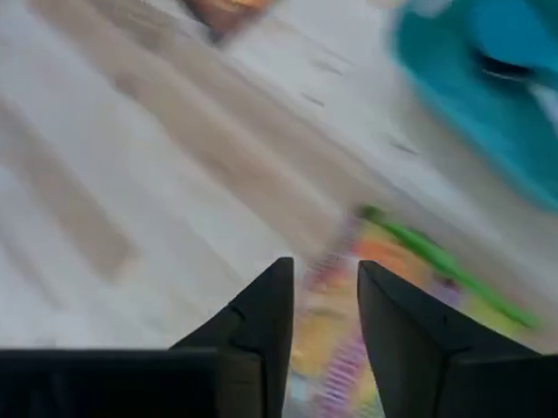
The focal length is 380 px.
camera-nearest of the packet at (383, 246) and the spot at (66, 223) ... The packet at (383, 246)
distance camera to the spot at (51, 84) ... 38.6 centimetres
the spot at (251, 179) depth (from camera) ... 29.2 centimetres
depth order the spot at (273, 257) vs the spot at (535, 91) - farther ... The spot at (273, 257)
